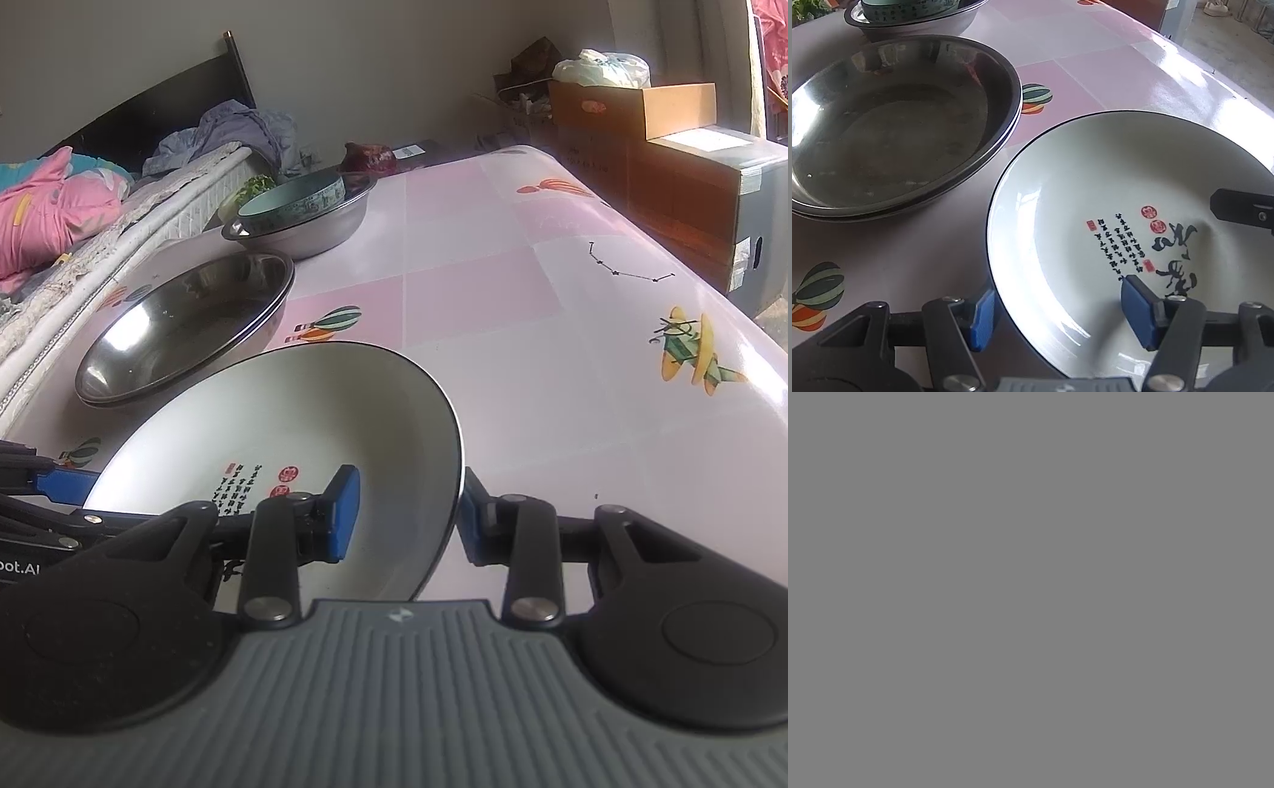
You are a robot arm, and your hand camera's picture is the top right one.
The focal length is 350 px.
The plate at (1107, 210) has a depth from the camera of 19.1 cm.
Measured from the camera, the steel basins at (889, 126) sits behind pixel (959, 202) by 3.5 cm.
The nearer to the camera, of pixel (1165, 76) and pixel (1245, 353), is pixel (1245, 353).
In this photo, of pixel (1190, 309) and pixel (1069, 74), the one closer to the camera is pixel (1190, 309).
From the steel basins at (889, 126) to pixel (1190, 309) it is 23.6 cm.
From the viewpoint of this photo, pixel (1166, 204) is 19.4 cm away.
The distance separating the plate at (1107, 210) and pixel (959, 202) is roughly 8.9 cm.
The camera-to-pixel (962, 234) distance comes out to 19.6 cm.
